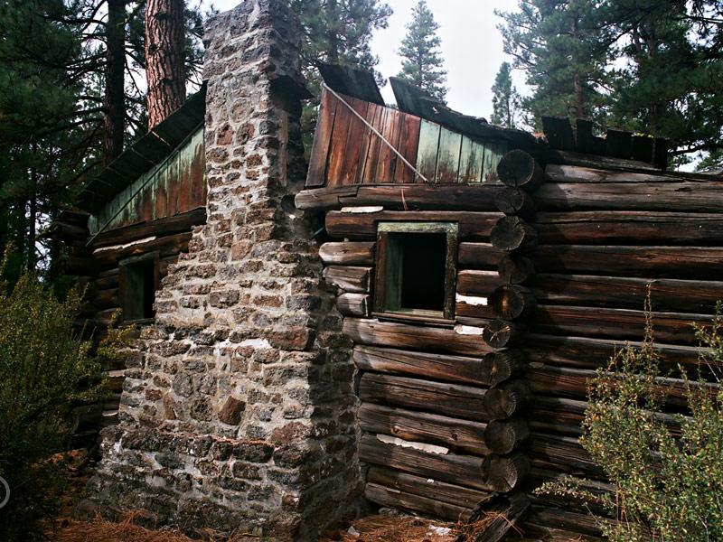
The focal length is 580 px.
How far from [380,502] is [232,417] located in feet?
5.75

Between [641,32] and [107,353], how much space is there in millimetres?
13528

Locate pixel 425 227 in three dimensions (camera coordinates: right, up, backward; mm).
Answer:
(640, 440, -5785)

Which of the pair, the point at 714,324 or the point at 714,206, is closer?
the point at 714,324

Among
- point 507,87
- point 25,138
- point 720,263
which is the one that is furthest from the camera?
point 507,87

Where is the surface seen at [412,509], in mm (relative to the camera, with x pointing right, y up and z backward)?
(508, -2378, -5731)

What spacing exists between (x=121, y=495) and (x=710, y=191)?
6.41m

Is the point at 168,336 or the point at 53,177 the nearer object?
the point at 168,336

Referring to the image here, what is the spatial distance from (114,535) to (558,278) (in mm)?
4845

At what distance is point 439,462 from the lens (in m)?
5.58

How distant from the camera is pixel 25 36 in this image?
9.85 m

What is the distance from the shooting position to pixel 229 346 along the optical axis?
5979 millimetres

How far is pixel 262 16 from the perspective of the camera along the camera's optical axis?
627cm

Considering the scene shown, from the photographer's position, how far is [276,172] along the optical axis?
244 inches

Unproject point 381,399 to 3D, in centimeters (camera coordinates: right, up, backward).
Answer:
(21, -134, -598)

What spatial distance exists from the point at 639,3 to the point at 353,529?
10.3m

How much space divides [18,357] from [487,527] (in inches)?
164

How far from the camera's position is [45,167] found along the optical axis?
13.2m

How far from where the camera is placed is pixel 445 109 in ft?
18.0

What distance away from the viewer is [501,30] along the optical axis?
2262 cm

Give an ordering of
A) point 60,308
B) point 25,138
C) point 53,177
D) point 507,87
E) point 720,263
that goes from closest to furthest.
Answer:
point 720,263 → point 60,308 → point 25,138 → point 53,177 → point 507,87

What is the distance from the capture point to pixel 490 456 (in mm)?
5144

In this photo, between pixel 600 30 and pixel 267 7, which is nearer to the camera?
pixel 267 7
